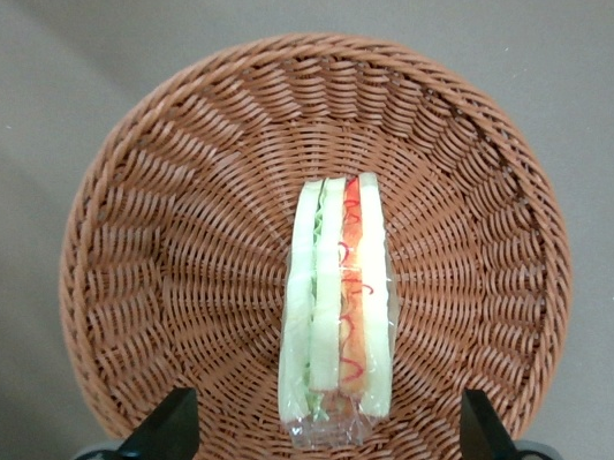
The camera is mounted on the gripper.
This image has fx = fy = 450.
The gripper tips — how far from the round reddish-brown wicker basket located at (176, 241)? Roughly 18.2 centimeters
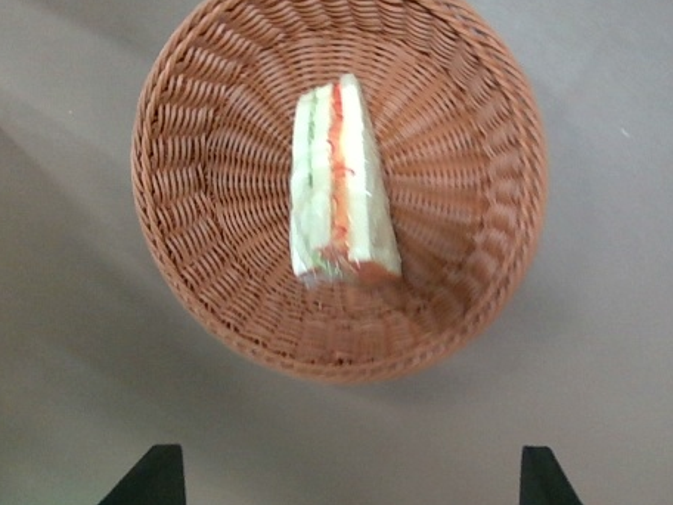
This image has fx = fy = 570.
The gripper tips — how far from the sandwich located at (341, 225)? Roughly 19.2 centimeters
